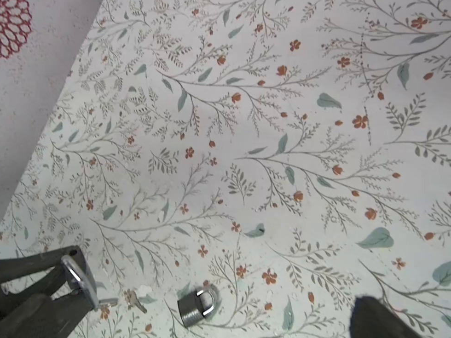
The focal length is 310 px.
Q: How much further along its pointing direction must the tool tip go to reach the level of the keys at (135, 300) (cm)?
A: roughly 23.1 centimeters
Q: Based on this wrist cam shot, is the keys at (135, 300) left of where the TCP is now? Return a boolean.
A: true
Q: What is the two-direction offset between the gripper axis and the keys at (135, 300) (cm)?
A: left by 9.5 centimeters; down by 29.9 centimeters
